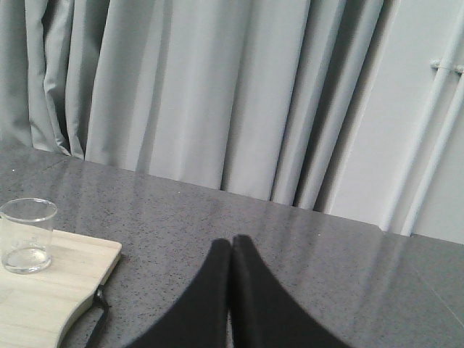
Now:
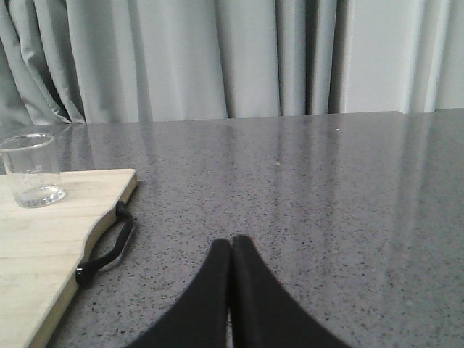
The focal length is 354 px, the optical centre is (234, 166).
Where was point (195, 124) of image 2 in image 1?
[188, 189]
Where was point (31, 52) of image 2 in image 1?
[53, 84]
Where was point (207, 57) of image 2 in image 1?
[216, 131]
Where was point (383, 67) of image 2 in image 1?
[373, 182]
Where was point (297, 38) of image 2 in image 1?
[302, 137]
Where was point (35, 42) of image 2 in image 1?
[60, 76]
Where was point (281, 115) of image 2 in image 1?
[270, 200]
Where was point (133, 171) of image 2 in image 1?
[119, 246]
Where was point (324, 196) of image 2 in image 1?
hidden
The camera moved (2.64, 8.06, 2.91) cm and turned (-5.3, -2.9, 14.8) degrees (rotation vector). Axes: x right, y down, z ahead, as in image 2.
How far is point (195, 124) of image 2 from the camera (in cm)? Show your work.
Same point in image 1: (188, 189)
Lens distortion: small
Corrected for the turn = (188, 189) rotated by (5.3, 2.9, -14.8) degrees = (209, 165)
Shift in y = 165 - 124 = 41 px
Pixels from centre = 165 - 166 = -1 px
Depth = (focal length · move down - pixels from centre · move ahead) / shift = (354 · 8.06 - (-1) · 2.91) / 41 = (2853.24 - (-2.91)) / 41 = 2856.15 / 41 = 69.7 cm
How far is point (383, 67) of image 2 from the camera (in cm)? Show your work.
Same point in image 1: (373, 182)
Lens distortion: small
Corrected for the turn = (373, 182) rotated by (5.3, 2.9, -14.8) degrees = (390, 110)
Shift in y = 110 - 67 = 43 px
Pixels from centre = 110 - 166 = -56 px
Depth = (focal length · move down - pixels from centre · move ahead) / shift = (354 · 8.06 - (-56) · 2.91) / 43 = (2853.24 - (-162.96)) / 43 = 3016.2 / 43 = 70.1 cm
